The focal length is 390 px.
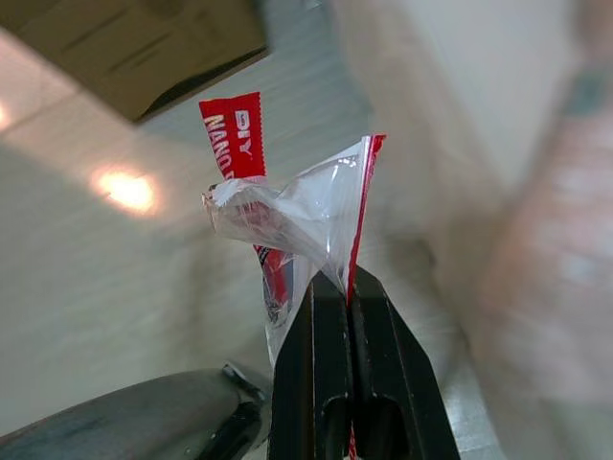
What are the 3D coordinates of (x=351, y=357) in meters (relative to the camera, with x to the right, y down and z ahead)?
(0.008, 0.024, 0.070)

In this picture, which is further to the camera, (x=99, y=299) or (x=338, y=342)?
(x=99, y=299)

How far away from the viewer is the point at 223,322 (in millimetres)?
806

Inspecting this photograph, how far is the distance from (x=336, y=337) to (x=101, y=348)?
98.1cm

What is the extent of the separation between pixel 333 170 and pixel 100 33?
0.955 metres

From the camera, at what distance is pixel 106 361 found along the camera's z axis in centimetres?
87.2

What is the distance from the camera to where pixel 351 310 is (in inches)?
3.26

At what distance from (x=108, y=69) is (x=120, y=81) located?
0.125 feet

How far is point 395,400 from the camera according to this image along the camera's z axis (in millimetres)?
64

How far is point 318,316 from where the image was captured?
79mm

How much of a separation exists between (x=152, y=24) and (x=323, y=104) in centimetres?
41.3

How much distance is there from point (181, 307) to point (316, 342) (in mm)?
835

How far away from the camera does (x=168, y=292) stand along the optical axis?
86.9 centimetres

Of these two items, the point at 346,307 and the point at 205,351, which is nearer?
the point at 346,307

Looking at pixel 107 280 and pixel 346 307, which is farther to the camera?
pixel 107 280

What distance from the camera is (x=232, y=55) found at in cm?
94.2

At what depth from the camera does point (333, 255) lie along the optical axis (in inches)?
3.96

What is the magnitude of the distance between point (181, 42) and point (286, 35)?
26.6cm

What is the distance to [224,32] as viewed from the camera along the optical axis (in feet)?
2.907

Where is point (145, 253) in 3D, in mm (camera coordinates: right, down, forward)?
(-392, 67, 939)

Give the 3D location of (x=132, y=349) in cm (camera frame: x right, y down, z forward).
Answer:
(-38.5, 27.3, 85.5)
